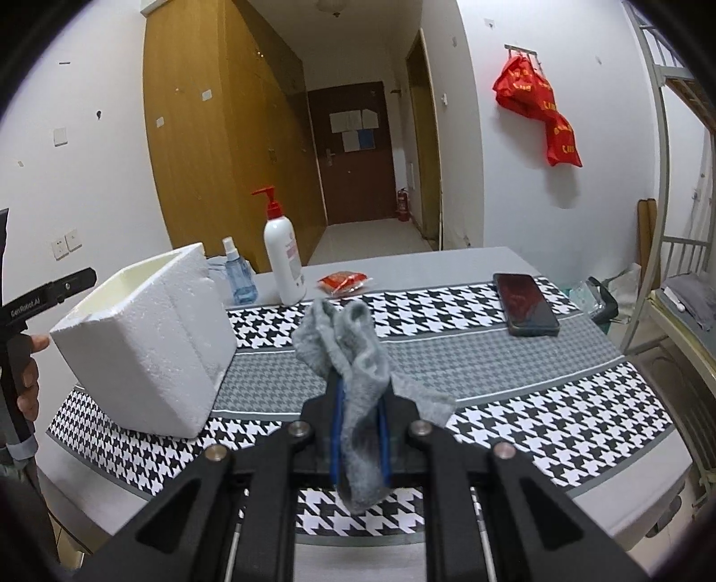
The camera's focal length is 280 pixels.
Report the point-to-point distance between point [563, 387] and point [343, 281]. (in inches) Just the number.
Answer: 14.2
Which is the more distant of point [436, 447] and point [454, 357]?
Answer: point [454, 357]
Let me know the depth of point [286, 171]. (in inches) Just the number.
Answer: 84.9
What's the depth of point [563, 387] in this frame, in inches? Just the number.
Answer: 8.9
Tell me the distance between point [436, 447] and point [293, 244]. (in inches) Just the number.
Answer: 16.4
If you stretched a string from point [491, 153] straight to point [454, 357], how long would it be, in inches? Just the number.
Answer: 47.9
